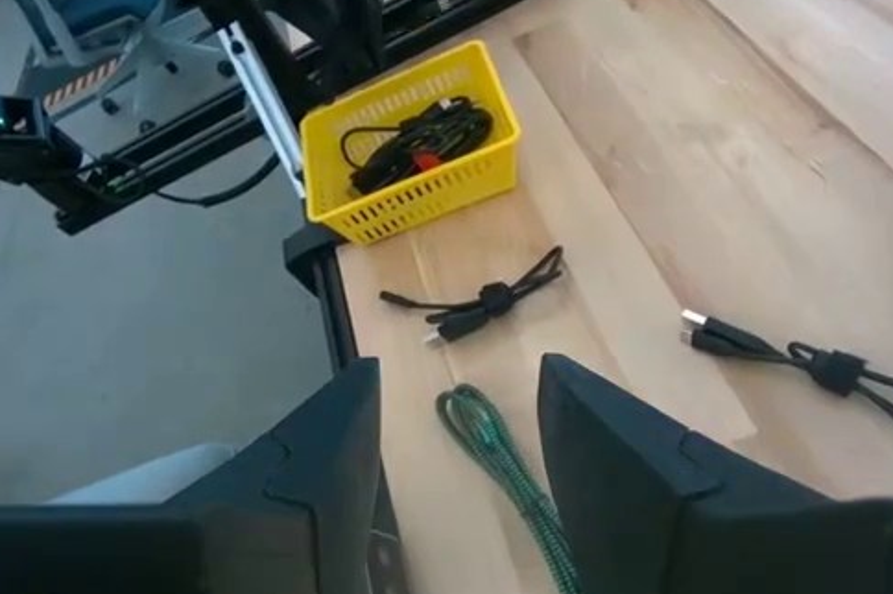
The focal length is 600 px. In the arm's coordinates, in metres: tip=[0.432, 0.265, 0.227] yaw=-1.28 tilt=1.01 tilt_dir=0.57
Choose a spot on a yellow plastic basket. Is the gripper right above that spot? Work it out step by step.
Yellow plastic basket: pixel (368, 218)
Going straight down, the gripper lands at: (626, 566)
Gap right in the picture ~ -0.127 m
Gap up in the picture ~ 0.227 m
Picture right, in the arm's axes = (cos(yaw), sin(yaw)) = (cos(-1.28), sin(-1.28)) = (0.287, -0.958)
Picture up, in the arm's axes = (-sin(yaw), cos(yaw)) = (0.958, 0.287)
Move = gap right * picture right + gap up * picture up = -0.127 * (0.287, -0.958) + 0.227 * (0.958, 0.287) = (0.181, 0.187) m
Goal = tip + move = (0.432, 0.265) + (0.181, 0.187) = (0.613, 0.452) m
Distance to move = sqrt(0.181**2 + 0.187**2) = 0.260 m
Lined up (within 0.02 m)? 0.260 >= 0.02, so no
